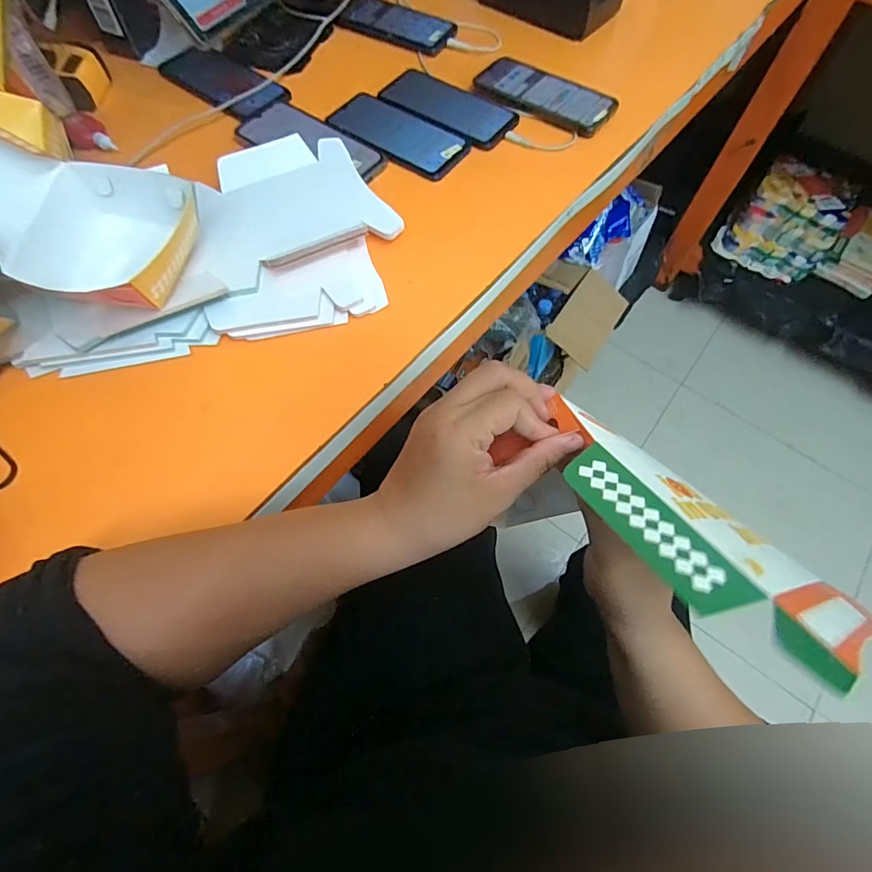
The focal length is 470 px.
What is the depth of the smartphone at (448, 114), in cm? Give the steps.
Opposite edges: (390, 83), (506, 134)
Actual span across the view ≈ 15.4 cm
Apparent span = √((506 - 390)² + (134 - 83)²) = 127 px
Depth = focal length · actual span / apparent span = 470 · 15.4 / 127 = 57.0 cm
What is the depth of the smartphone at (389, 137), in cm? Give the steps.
Opposite edges: (340, 107), (457, 163)
Actual span across the view ≈ 15.1 cm
Apparent span = √((457 - 340)² + (163 - 107)²) = 130 px
Depth = focal length · actual span / apparent span = 470 · 15.1 / 130 = 54.6 cm
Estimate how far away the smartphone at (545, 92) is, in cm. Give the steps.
Opposite edges: (481, 71), (607, 121)
Actual span across the view ≈ 16.8 cm
Apparent span = √((607 - 481)² + (121 - 71)²) = 136 px
Depth = focal length · actual span / apparent span = 470 · 16.8 / 136 = 58.1 cm
